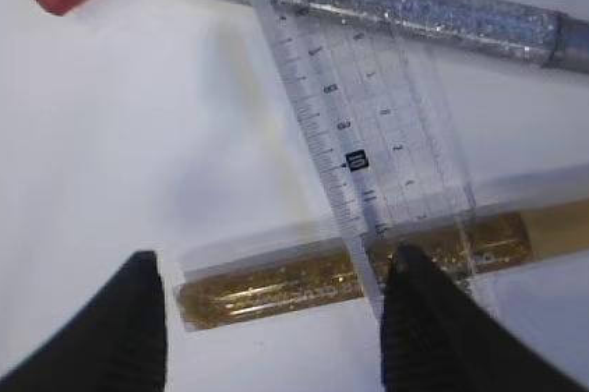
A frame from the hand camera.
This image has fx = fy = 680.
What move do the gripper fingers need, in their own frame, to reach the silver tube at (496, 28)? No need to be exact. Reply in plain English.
55 mm to the right, 26 mm up and 58 mm forward in the hand's frame.
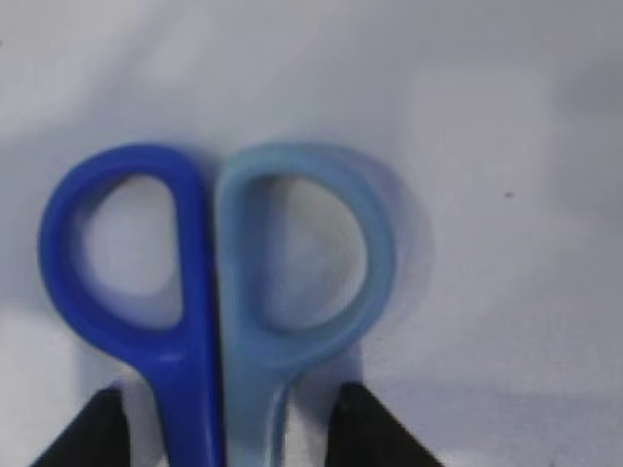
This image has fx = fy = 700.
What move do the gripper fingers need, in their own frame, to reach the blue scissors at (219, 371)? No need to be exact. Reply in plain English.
1 mm to the left, 11 mm up and 5 mm back in the hand's frame.
